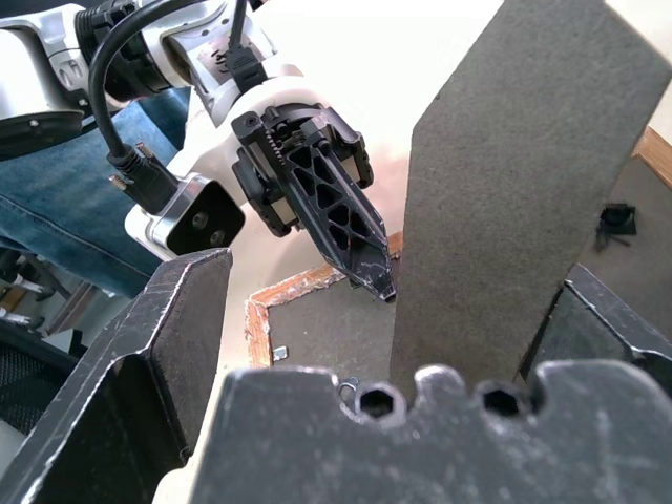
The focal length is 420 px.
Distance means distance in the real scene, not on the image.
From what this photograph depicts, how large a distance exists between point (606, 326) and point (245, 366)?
0.632ft

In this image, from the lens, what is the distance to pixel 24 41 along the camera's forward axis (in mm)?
227

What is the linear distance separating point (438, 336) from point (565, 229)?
33 mm

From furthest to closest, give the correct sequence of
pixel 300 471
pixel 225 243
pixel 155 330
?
pixel 225 243
pixel 155 330
pixel 300 471

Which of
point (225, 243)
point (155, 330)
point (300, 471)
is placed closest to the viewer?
point (300, 471)

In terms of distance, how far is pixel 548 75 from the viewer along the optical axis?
65mm

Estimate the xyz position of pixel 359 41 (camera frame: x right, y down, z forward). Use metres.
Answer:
(0.027, -0.197, 0.386)

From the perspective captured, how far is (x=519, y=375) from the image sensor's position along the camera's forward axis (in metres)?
0.082

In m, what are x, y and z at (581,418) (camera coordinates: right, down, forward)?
(0.028, 0.019, 0.046)

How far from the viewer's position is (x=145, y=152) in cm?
17.4

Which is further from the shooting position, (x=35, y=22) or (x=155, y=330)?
(x=35, y=22)

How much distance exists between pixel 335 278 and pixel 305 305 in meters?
0.022

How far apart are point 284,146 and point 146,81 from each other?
5.12 inches

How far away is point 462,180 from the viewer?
74 millimetres

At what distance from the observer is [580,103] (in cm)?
6.4

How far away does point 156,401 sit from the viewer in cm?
6.3

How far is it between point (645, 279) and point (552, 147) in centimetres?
11.6

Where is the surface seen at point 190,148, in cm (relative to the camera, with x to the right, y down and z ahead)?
(-6.3, -4.7, 18.7)

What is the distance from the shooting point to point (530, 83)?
6.6 cm

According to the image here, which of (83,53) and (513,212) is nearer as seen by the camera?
(513,212)

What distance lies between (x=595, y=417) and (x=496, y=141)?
0.045m

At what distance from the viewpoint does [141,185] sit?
0.573ft

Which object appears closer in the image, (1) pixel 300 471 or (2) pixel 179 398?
(1) pixel 300 471
